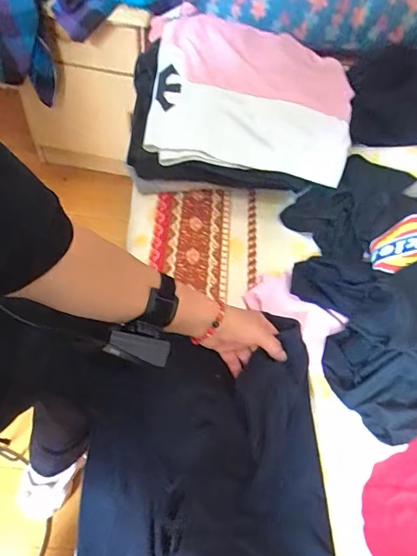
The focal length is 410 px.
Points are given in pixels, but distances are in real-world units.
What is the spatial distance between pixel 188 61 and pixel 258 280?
15.13 inches

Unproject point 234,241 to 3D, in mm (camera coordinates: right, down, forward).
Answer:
(40, -54, 655)

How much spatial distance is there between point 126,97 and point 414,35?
2.281ft

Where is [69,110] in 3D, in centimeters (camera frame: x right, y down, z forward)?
(-40.8, -48.6, 128.3)

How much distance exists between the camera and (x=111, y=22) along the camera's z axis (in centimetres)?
103.3

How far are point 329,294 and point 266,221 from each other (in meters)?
0.167

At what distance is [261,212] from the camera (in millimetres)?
701

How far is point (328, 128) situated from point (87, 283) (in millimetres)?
467

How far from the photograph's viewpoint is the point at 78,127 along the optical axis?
1.311m

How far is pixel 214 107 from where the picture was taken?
2.192ft

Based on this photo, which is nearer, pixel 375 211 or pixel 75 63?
pixel 375 211

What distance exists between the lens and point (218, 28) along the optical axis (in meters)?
0.749

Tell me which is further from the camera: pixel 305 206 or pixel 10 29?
pixel 10 29

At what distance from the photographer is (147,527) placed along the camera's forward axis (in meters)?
0.414

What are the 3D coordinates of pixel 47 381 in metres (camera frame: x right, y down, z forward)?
(-0.210, 0.136, 0.525)

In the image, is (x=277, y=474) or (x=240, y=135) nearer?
(x=277, y=474)

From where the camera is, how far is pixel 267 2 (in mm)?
850

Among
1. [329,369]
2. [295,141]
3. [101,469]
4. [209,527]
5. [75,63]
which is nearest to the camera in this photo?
[209,527]

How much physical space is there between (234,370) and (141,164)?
0.384 metres

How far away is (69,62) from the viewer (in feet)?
3.827

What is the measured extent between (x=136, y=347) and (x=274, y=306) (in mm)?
220

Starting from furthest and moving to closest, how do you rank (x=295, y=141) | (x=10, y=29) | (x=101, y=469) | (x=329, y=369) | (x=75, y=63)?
(x=75, y=63) > (x=10, y=29) > (x=295, y=141) > (x=329, y=369) > (x=101, y=469)

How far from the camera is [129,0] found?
1015 mm
